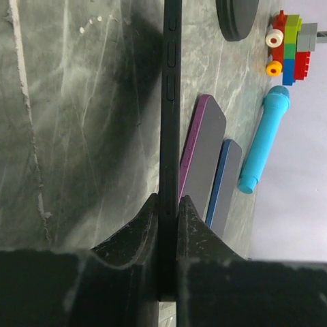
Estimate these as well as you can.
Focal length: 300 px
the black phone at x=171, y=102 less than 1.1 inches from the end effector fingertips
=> no
